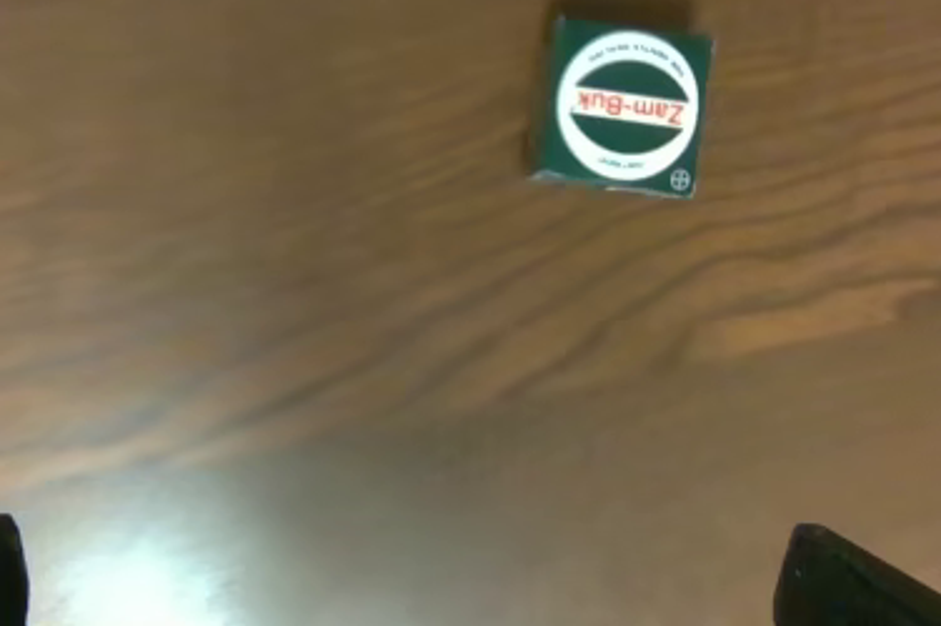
- Is the box near <619, 123> less than 13 centimeters from the gripper's fingertips?
- no
